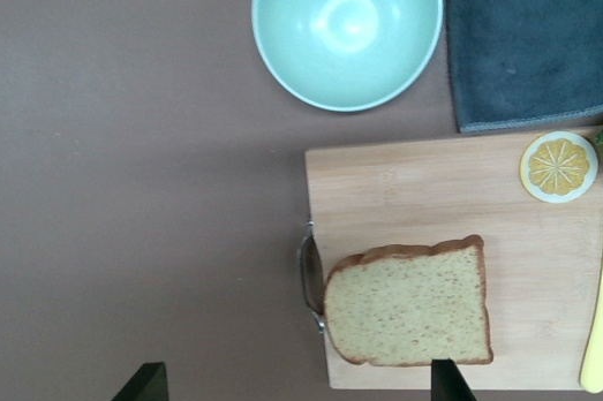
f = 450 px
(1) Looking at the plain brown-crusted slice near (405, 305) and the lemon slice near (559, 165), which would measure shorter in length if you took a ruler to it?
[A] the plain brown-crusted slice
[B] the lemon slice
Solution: B
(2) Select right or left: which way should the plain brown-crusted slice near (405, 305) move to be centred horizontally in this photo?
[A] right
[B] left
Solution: B
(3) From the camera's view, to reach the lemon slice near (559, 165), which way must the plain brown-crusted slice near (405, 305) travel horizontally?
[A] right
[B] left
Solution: A
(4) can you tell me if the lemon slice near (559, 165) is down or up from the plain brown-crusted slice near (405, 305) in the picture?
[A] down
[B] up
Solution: B
